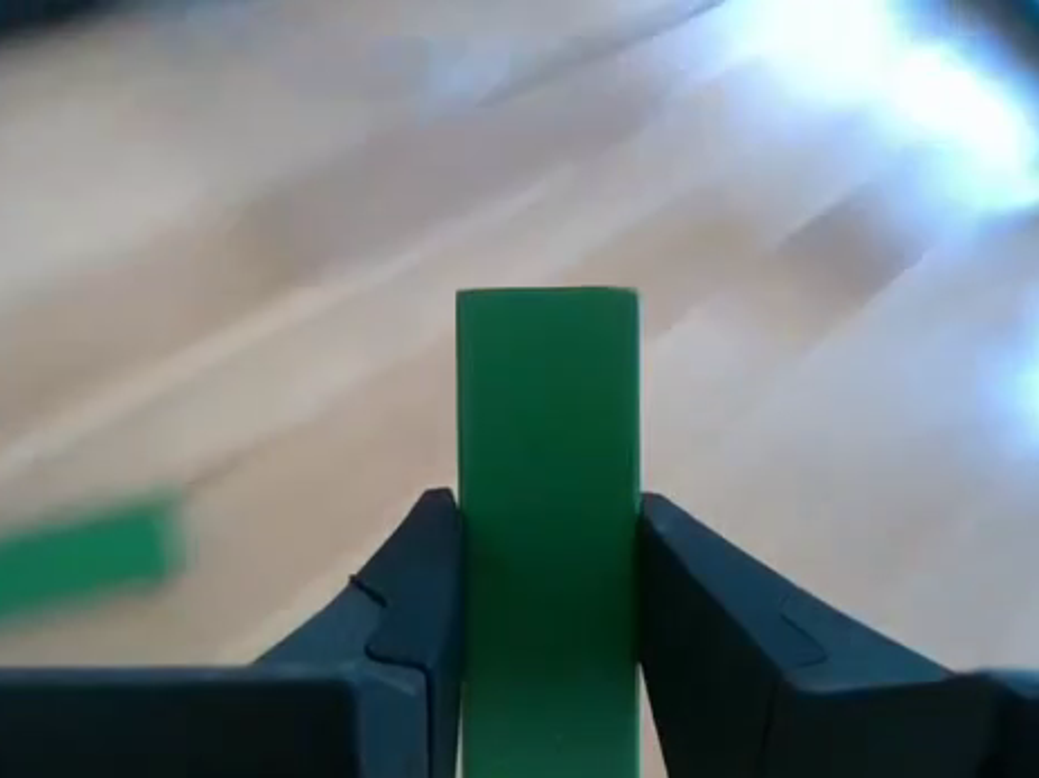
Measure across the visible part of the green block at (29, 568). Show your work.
Actual size ~ 2.5 cm
Endpoints: (20, 529), (39, 607)
Apparent size = sqrt((39 - 20)**2 + (607 - 529)**2) = 80 px
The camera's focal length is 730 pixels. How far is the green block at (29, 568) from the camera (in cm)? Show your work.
Depth = focal length * actual size / apparent size = 730 * 2.5 / 80 = 22.8 cm
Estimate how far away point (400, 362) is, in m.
0.28
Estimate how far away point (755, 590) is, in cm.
7.5
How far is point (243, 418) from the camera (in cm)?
25.4
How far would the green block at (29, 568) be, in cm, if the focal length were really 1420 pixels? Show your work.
Depth = focal length * actual size / apparent size = 1420 * 2.5 / 80 = 44.4 cm
